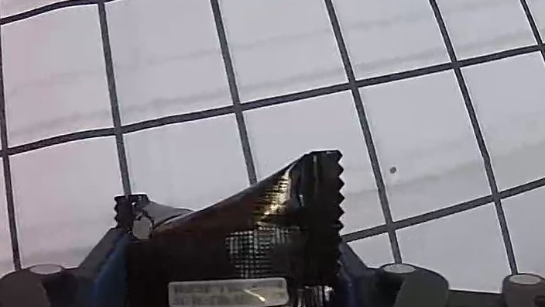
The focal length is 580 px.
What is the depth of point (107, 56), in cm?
18.7
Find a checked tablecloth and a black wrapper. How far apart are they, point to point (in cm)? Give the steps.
Checked tablecloth: pixel (461, 91), depth ≈ 18.4 cm
Black wrapper: pixel (237, 285), depth ≈ 12.6 cm
Offset across the image ≈ 8.9 cm
Depth offset = 18.4 - 12.6 = 5.8 cm
Straight-line distance = sqrt(offset across the image^2 + depth offset^2) = sqrt(8.9^2 + 5.8^2) = 10.6 cm
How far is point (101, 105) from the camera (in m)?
0.182
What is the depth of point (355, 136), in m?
0.179
